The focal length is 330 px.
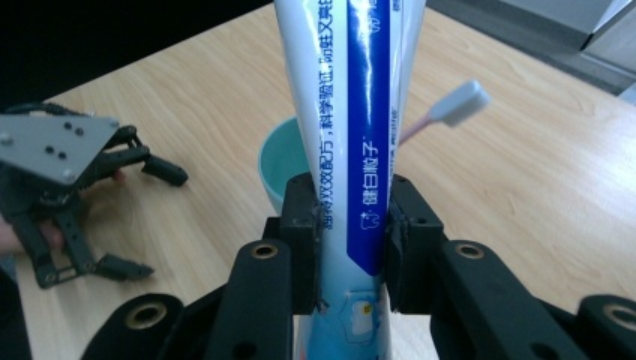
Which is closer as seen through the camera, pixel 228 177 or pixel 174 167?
pixel 174 167

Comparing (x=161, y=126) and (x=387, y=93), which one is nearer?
(x=387, y=93)

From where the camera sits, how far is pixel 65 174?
0.21 m

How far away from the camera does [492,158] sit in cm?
32.7

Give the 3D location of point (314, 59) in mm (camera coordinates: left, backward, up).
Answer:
(1, -75, 28)

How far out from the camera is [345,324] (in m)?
0.08

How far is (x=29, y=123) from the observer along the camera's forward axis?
0.20 meters

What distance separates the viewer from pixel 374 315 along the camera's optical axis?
8.5 centimetres

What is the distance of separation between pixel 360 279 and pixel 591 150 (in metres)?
0.36

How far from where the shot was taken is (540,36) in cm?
136.9

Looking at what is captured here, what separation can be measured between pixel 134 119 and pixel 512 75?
46.6 cm

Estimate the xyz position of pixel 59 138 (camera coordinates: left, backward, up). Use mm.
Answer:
(169, -211, 27)

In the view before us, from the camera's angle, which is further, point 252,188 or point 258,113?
point 258,113

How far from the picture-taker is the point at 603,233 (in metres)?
0.28

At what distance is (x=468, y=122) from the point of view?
1.172 ft

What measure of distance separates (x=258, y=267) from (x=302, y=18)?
0.182 ft

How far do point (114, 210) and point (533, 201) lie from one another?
1.311ft

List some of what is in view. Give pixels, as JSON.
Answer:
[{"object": "toothbrush", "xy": [450, 108]}]
